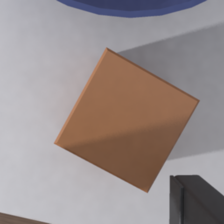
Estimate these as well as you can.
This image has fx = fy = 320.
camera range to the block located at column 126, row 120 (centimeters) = 14.6
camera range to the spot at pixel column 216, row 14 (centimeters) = 19.6
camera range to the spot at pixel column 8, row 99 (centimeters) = 19.0
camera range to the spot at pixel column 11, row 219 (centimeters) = 84.9
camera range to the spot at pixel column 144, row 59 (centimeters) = 19.4
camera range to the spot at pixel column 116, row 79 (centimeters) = 14.4
